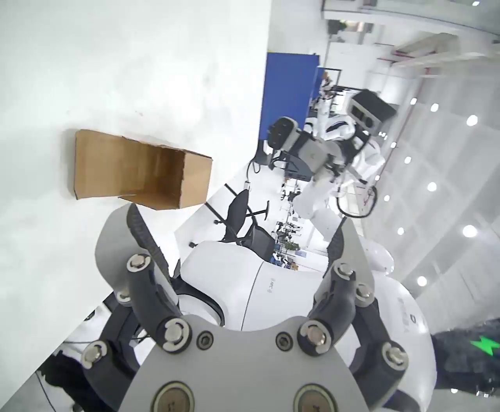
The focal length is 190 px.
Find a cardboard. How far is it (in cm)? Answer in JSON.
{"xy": [155, 176], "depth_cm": 30.2}
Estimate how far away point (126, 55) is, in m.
0.215
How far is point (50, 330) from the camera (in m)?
0.202
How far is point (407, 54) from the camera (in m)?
5.241
